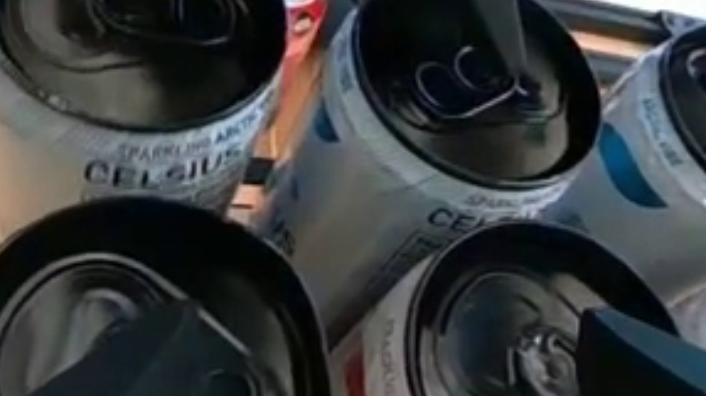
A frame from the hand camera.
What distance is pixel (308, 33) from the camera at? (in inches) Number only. 16.4
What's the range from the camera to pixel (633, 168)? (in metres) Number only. 0.178
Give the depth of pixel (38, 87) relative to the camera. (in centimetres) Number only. 12.5
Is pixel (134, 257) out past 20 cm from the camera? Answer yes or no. No.
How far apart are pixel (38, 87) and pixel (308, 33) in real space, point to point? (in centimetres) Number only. 30.2
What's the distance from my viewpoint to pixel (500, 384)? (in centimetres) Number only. 12.7
